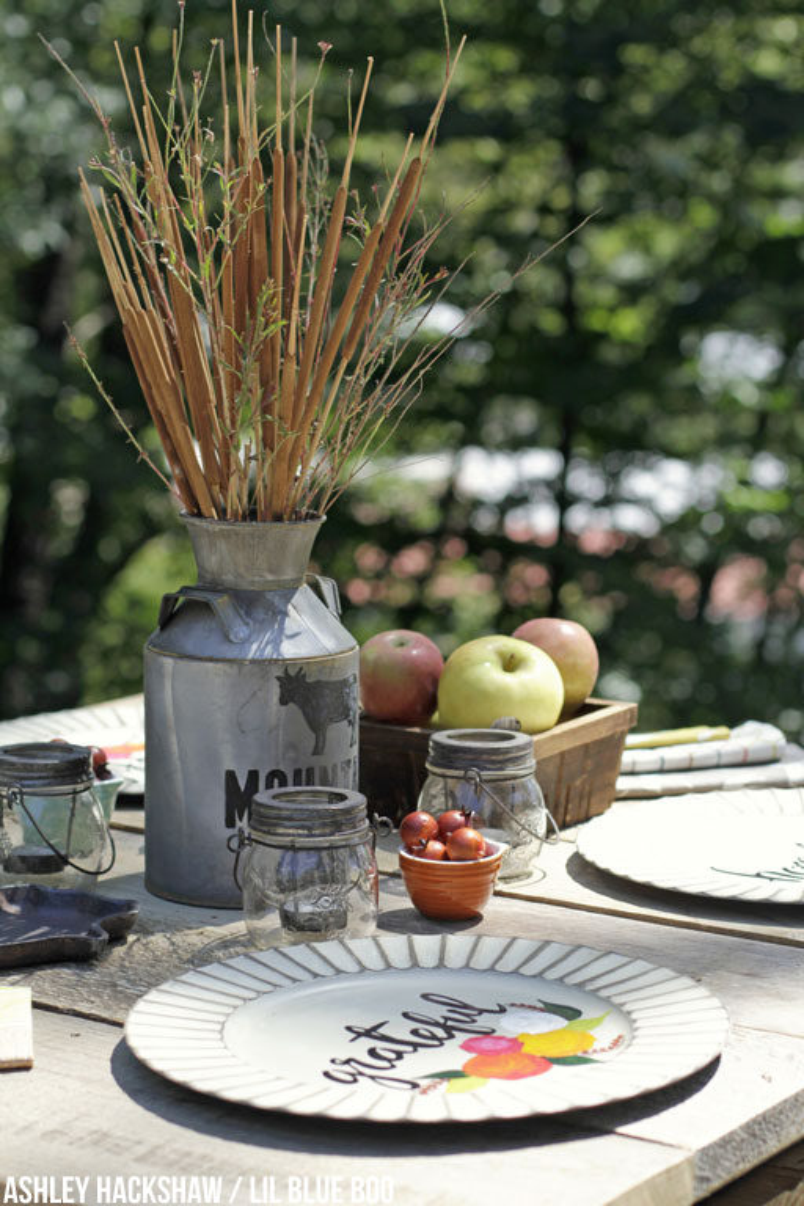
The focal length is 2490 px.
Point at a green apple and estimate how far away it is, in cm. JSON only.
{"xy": [500, 685], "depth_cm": 177.3}
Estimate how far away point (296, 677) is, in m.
1.556
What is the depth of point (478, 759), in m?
1.628
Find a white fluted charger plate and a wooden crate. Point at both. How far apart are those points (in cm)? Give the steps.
White fluted charger plate: pixel (427, 1029), depth ≈ 133.9 cm
Wooden crate: pixel (555, 749), depth ≈ 177.4 cm
Offset across the image ≈ 15.7 cm
Depth offset = 177.4 - 133.9 = 43.5 cm
Total distance = √(offset across the image² + depth offset²) = √(15.7² + 43.5²) = 46.2 cm
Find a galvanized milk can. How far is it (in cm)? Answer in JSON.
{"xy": [242, 698], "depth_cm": 154.4}
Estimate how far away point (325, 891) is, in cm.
145.3
